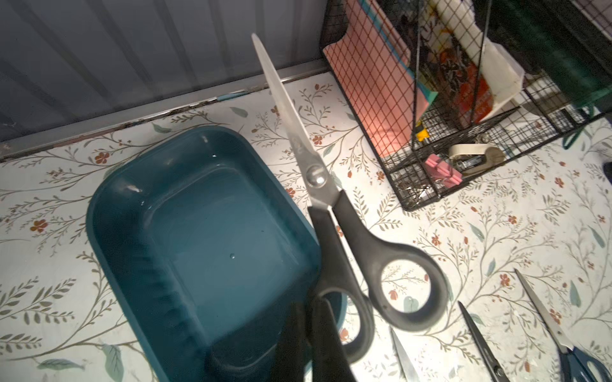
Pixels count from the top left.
Q1. What's the camera-distance offset of the spot at 50,182 beyond the spot at 63,14?
A) 32 mm
B) 22 mm
C) 48 mm
A1. C) 48 mm

Q2. Which is nearer in depth, the storage box at 99,212 or the spot at 231,324?
A) the spot at 231,324
B) the storage box at 99,212
A2. B) the storage box at 99,212

Q3. For the spot at 166,40 and the spot at 90,343, which is farther from the camera?
A) the spot at 90,343
B) the spot at 166,40
A3. B) the spot at 166,40

Q4. What is the distance between the camera and the spot at 355,65?
A) 309 mm
B) 509 mm
A4. A) 309 mm

Q5. distance from camera to the spot at 84,72?
A) 549 mm
B) 796 mm
C) 379 mm
D) 261 mm
A5. D) 261 mm

